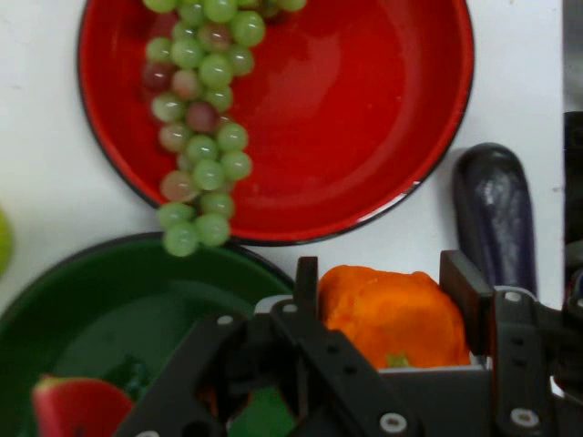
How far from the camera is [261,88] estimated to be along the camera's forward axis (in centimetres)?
36.3

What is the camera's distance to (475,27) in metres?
0.377

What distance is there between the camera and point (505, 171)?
1.060 ft

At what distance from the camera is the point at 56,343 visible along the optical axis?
33.4 cm

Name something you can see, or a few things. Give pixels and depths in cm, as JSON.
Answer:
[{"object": "green plate", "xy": [110, 309], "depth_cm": 33.8}, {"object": "watermelon wedge", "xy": [76, 409], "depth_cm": 26.6}, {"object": "eggplant", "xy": [496, 215], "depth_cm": 32.0}, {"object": "grapes", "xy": [203, 118], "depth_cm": 31.8}]

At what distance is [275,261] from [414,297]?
18.4cm

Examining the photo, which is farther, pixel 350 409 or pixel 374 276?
pixel 374 276

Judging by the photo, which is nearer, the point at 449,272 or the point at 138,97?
the point at 449,272

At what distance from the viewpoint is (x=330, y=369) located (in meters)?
0.108

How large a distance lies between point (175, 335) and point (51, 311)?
0.240 ft

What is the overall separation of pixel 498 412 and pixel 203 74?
0.267m

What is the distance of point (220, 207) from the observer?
1.023 feet

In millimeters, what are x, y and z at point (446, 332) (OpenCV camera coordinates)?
(45, 34, 162)

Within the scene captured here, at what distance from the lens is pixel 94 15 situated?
34.3 centimetres

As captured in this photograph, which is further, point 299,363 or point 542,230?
point 542,230

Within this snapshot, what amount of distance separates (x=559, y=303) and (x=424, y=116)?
145mm

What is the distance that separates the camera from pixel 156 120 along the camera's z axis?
34.4 centimetres

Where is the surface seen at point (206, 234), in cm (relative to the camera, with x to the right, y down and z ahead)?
(-4.7, 0.9, 30.0)
